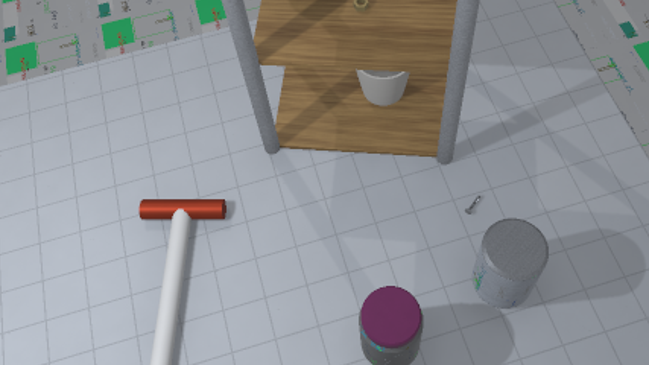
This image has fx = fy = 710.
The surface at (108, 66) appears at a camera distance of 109.1 cm.
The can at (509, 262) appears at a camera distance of 78.9 cm.
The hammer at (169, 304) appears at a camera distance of 88.5 cm.
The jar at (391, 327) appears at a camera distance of 76.4 cm.
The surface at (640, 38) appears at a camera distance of 182.3 cm.
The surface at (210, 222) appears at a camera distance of 95.9 cm.
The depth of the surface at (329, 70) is 105.1 cm.
